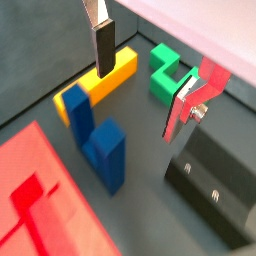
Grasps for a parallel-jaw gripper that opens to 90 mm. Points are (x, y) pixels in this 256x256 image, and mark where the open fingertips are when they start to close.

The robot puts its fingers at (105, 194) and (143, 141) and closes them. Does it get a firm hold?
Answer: No

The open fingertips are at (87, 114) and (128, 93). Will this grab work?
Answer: No

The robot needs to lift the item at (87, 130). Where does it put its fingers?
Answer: [[61, 139], [106, 109]]

